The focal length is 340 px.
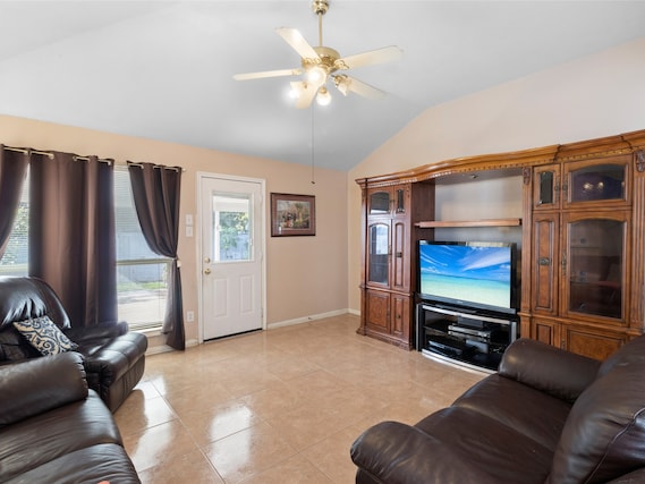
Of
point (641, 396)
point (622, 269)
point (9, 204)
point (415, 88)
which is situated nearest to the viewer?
point (641, 396)

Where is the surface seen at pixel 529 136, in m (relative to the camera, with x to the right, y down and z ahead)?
(2.15, -1.09, 3.39)

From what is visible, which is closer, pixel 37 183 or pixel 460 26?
pixel 460 26

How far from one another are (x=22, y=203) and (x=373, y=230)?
3593mm

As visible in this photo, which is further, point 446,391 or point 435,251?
point 435,251

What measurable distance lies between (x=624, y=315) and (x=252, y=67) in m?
3.60

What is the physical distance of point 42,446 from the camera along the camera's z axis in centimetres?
149

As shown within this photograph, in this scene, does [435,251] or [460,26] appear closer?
[460,26]

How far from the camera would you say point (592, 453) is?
0.87 metres

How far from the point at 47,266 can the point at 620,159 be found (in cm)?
487

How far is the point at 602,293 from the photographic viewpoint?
101 inches

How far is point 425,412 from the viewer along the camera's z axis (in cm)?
253

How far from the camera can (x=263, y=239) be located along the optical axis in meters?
4.67

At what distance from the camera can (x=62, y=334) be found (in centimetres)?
258

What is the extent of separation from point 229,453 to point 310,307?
312cm

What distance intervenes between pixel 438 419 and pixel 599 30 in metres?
3.23

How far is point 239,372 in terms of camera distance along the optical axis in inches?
131

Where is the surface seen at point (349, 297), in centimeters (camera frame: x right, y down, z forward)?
(47, 94, 565)

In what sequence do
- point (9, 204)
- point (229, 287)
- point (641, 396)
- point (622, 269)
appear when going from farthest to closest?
point (229, 287) > point (9, 204) > point (622, 269) > point (641, 396)

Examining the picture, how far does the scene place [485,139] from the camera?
12.2 ft

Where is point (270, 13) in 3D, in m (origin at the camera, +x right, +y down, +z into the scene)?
(-0.37, -1.64, 2.43)

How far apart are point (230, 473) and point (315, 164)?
4033 mm

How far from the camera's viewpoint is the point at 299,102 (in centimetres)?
234
